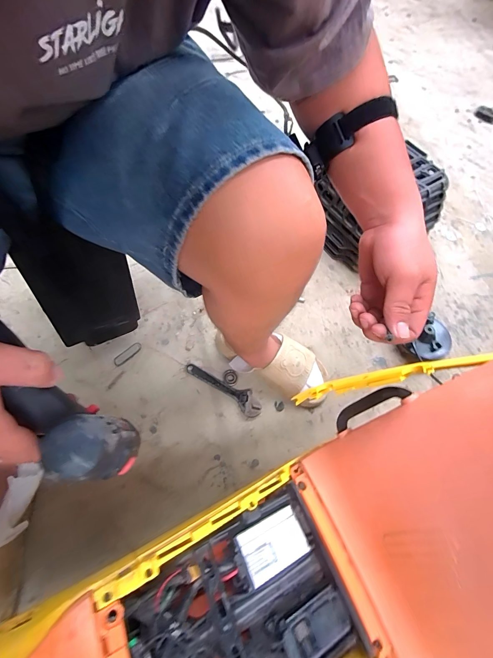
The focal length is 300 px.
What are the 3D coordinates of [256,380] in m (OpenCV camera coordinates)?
(0.024, 0.118, 0.698)

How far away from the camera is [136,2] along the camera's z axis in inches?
7.77

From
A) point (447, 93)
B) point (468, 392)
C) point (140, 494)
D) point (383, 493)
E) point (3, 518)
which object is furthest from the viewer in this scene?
point (447, 93)

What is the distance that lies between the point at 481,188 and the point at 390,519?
115.5cm

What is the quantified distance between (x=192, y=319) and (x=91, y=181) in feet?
1.540

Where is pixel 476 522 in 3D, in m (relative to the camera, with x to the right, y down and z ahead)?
(0.248, 0.209, 0.325)

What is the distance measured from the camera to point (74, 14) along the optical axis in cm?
17.5

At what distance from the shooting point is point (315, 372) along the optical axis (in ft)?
2.242

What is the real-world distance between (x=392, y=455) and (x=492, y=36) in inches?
89.76

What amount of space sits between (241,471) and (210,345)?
28.9 cm

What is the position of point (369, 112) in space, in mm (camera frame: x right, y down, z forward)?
(124, -219, 304)

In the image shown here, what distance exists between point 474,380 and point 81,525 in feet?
2.166

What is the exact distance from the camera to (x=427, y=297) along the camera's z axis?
29.9cm

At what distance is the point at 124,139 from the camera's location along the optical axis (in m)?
0.261

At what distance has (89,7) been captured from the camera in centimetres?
17.7

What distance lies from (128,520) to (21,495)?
0.183 metres

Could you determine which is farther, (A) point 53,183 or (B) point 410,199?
(A) point 53,183

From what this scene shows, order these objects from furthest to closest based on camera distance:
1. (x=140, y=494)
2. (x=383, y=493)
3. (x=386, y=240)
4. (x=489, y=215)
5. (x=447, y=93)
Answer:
(x=447, y=93) → (x=489, y=215) → (x=140, y=494) → (x=383, y=493) → (x=386, y=240)

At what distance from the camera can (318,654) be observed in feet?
1.309

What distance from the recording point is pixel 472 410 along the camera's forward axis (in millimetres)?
335

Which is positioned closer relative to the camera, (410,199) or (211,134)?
(211,134)

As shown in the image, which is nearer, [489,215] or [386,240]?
[386,240]

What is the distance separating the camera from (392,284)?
0.944ft
